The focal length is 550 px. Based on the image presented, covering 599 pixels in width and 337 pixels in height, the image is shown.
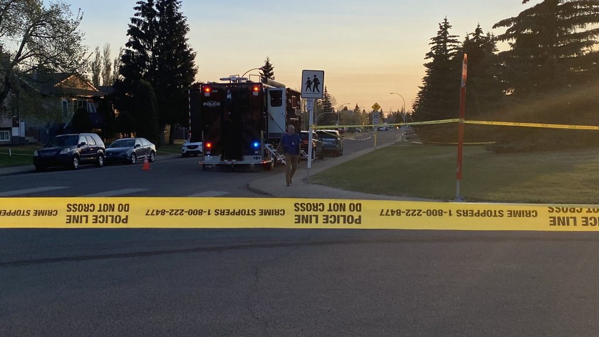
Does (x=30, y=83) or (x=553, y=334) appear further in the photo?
(x=30, y=83)

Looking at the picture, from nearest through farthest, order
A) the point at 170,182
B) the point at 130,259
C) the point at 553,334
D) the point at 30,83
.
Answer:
the point at 553,334 → the point at 130,259 → the point at 170,182 → the point at 30,83

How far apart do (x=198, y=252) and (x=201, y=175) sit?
1335 centimetres

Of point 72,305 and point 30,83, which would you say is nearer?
point 72,305

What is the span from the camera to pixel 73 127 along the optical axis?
47.1 metres

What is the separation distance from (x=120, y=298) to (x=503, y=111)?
83.1 ft

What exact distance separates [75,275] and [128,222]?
2.80 m

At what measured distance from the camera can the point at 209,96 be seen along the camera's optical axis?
2128 centimetres

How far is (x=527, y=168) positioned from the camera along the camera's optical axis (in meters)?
18.3

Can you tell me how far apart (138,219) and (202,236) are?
54.8 inches

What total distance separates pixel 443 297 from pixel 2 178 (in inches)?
709

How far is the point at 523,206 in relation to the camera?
8.84 meters

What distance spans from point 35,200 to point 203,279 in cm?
571

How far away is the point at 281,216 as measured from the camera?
883cm

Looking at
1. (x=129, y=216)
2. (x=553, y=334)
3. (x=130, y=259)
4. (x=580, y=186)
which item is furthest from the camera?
(x=580, y=186)

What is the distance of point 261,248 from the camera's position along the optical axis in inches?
288

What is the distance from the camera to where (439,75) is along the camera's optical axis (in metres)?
47.9

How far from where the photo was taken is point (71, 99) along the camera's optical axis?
118ft

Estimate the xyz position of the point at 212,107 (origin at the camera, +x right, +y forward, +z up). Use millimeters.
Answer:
(-3376, 21312, 2337)

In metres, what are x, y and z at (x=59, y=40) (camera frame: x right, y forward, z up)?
(-13.29, 30.62, 7.09)

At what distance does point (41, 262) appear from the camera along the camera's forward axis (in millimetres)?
6570

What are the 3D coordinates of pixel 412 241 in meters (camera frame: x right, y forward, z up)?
(1.60, 7.82, -1.03)
